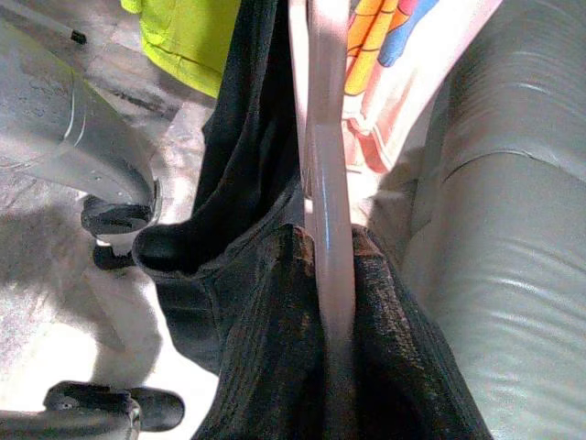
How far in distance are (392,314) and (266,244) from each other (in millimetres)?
32

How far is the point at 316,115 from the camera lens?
0.076m

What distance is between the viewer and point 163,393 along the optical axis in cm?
64.1

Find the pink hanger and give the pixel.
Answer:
(325, 183)

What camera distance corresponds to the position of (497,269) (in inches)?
18.28

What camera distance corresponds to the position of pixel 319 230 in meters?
0.069

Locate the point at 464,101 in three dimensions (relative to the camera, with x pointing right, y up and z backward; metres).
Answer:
(0.316, 0.212, -0.673)

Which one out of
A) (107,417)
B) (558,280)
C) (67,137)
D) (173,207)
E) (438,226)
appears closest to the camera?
(67,137)

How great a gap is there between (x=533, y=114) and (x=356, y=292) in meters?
0.659

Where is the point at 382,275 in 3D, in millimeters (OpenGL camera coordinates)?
(16, -11, -68)

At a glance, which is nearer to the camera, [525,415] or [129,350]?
[525,415]

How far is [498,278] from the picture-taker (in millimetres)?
458

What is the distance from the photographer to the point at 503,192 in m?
0.522

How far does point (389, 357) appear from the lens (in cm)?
5.7

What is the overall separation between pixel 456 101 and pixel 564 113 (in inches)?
6.81

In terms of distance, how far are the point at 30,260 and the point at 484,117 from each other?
2.843ft

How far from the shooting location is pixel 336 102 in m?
0.075

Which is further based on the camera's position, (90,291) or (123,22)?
(123,22)
